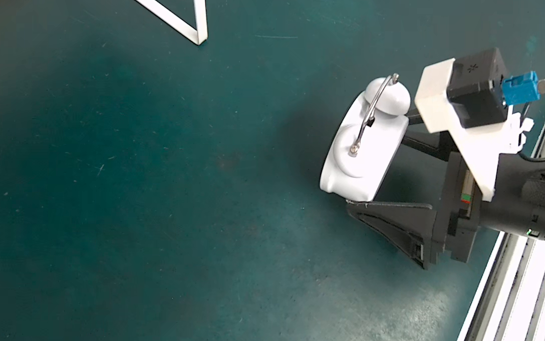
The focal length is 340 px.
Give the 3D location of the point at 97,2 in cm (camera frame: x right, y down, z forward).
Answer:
(-15.8, -14.8, 36.5)

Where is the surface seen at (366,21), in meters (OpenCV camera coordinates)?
(0.114, -0.168, 0.395)

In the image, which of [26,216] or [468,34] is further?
[468,34]

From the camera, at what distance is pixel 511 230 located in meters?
0.21

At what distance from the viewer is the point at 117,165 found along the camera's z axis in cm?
30.9

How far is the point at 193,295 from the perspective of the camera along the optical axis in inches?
10.85

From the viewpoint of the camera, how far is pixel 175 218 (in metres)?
0.30

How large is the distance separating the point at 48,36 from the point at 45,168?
11.7cm

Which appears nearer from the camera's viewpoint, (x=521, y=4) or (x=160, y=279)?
(x=160, y=279)

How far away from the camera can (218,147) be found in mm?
322

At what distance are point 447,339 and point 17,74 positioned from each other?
421mm

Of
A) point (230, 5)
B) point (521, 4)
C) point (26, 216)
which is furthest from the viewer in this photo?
point (521, 4)

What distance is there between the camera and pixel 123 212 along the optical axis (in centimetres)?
29.6

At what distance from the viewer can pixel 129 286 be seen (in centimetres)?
27.6

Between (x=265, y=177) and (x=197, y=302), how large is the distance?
0.359ft

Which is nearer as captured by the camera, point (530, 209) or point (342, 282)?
point (530, 209)

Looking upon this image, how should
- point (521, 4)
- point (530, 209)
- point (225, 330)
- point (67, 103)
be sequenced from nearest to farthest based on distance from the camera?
point (530, 209), point (225, 330), point (67, 103), point (521, 4)

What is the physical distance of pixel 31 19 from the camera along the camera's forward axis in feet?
1.15

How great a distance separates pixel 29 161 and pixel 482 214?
1.127 feet

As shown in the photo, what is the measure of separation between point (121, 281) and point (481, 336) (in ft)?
1.00

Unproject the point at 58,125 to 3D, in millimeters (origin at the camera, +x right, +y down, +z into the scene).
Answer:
(-166, -34, 318)

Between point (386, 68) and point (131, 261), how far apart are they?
30.6 centimetres

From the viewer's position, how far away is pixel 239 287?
27.9cm
